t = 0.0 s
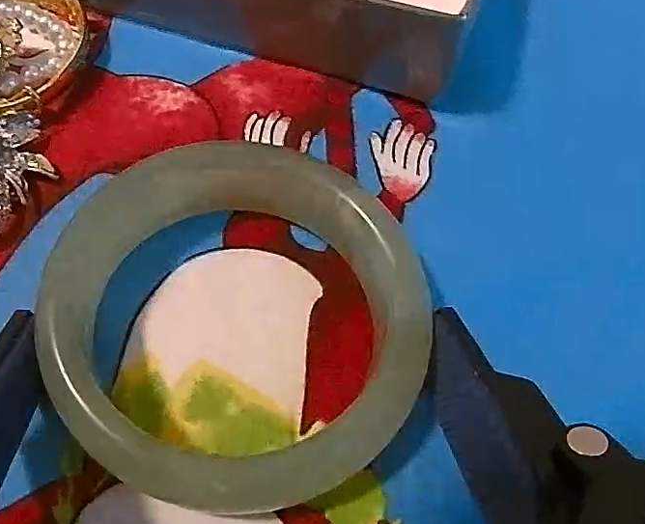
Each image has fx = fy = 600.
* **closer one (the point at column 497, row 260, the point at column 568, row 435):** The point at column 568, row 435
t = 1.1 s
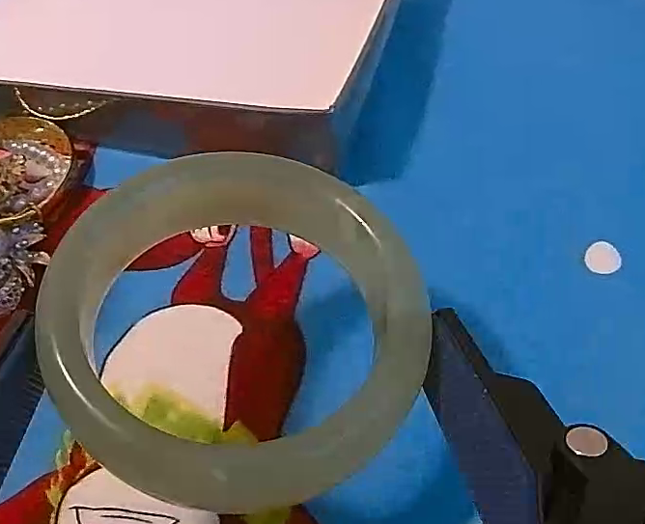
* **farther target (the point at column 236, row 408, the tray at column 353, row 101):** The tray at column 353, row 101
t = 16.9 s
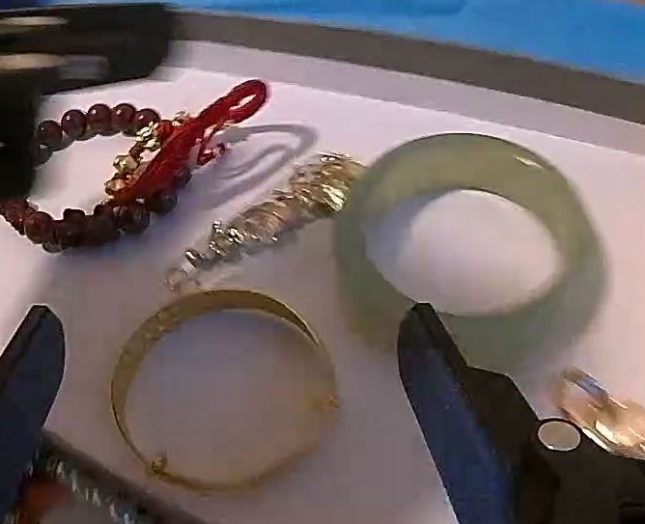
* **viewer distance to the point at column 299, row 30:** 21.9 centimeters
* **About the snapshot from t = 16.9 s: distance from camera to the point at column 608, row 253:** 17.6 centimeters
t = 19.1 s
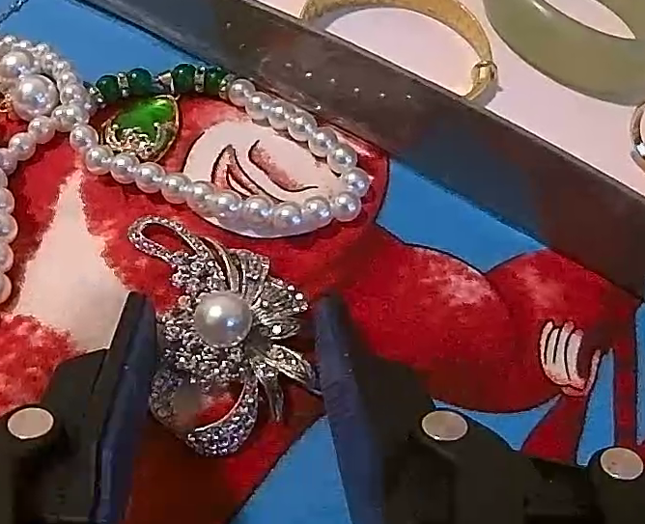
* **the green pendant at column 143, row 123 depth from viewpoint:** 15.1 centimeters
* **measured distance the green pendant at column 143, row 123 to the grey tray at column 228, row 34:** 3.4 centimeters
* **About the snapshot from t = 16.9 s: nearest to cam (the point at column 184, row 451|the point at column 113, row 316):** The point at column 184, row 451
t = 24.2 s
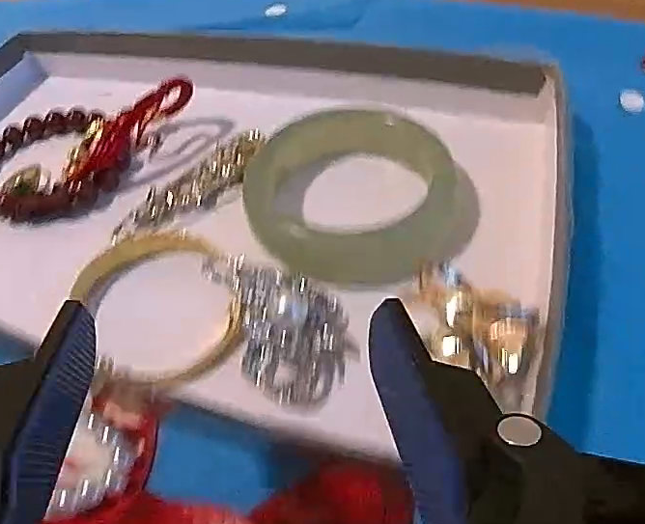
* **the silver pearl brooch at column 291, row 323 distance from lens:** 17.9 centimeters
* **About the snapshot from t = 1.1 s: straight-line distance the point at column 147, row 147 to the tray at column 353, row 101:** 8.2 centimeters
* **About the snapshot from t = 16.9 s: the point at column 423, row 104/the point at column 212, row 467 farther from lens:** The point at column 423, row 104
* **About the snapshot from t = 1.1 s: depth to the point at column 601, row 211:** 18.7 centimeters
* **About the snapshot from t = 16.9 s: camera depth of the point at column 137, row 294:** 18.6 centimeters
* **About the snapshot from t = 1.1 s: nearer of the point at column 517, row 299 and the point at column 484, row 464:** The point at column 484, row 464
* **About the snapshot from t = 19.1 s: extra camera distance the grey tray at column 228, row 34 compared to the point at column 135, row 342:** 5.5 centimeters
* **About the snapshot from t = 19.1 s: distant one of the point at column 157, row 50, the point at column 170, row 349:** The point at column 157, row 50
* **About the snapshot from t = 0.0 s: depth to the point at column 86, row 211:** 11.7 centimeters
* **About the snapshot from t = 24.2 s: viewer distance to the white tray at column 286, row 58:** 26.0 centimeters
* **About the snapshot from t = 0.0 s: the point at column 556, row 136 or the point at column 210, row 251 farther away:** The point at column 556, row 136
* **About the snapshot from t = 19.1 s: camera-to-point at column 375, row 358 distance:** 10.0 centimeters
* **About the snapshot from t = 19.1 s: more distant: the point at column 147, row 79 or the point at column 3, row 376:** The point at column 147, row 79
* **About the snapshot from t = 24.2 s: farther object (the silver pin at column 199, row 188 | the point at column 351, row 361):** The silver pin at column 199, row 188
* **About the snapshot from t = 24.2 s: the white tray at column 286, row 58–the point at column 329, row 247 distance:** 11.3 centimeters
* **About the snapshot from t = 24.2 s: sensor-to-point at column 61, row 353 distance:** 9.1 centimeters
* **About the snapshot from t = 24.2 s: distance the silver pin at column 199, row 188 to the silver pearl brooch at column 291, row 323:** 8.0 centimeters
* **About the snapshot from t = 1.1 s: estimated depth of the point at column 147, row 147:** 21.9 centimeters
